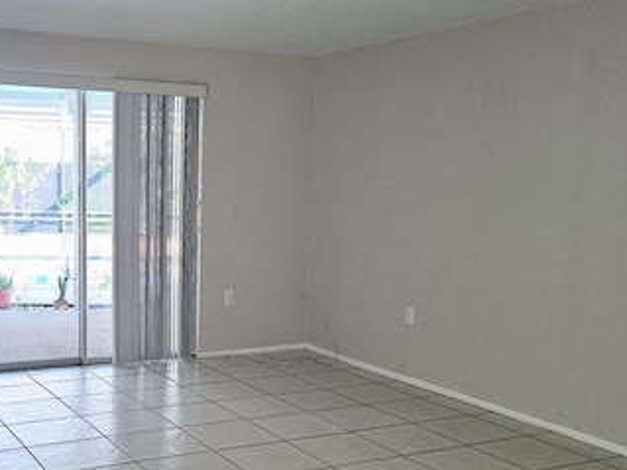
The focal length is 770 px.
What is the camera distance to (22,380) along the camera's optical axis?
4.85 meters

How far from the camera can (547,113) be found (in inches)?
175

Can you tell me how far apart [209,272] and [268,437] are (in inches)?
82.1

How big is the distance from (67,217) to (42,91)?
159cm

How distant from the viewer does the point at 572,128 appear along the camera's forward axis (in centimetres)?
431

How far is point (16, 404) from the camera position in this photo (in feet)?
14.1

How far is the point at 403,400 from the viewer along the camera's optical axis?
4.88m

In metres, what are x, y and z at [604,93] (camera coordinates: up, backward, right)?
(0.68, -4.16, 1.41)

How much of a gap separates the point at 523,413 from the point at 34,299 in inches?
195

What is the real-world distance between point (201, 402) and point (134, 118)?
2085mm

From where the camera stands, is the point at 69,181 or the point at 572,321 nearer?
the point at 572,321

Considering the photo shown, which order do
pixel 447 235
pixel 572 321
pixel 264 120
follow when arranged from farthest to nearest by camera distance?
pixel 264 120
pixel 447 235
pixel 572 321

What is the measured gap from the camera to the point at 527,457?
390 cm

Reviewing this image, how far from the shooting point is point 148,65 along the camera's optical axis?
5453 millimetres

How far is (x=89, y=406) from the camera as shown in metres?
4.34

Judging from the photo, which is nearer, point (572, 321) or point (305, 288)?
point (572, 321)

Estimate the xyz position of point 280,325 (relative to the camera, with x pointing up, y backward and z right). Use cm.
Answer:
(-73, -623, -27)

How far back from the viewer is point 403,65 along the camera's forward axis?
5.39 metres

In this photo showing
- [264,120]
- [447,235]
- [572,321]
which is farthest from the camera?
[264,120]

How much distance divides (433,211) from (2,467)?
311 centimetres

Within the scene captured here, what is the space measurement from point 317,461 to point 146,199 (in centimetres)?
258

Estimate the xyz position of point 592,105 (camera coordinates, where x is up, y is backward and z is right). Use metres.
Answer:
(0.63, -4.21, 1.38)

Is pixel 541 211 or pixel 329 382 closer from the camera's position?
pixel 541 211
